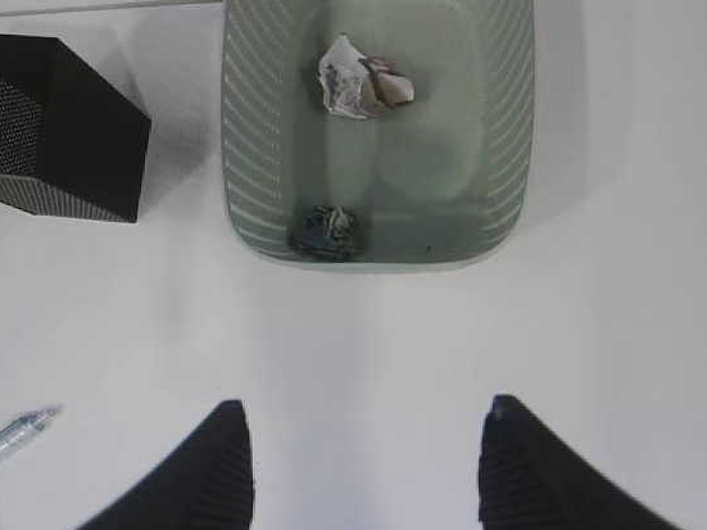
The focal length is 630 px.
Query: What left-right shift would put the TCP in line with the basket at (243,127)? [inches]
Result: Close to 2.4in left.
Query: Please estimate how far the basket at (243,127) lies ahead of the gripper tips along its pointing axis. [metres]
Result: Roughly 0.254m ahead of the tips.
